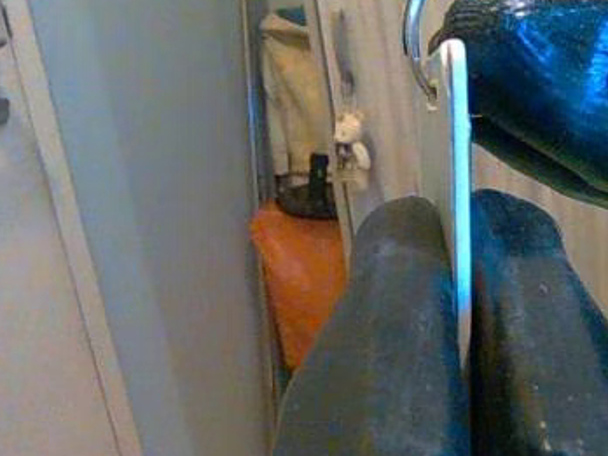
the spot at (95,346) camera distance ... 1029 mm
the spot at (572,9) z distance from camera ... 89 mm
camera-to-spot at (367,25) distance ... 904 mm
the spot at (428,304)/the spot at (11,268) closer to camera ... the spot at (428,304)
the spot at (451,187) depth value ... 84 mm
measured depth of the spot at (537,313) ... 68 mm
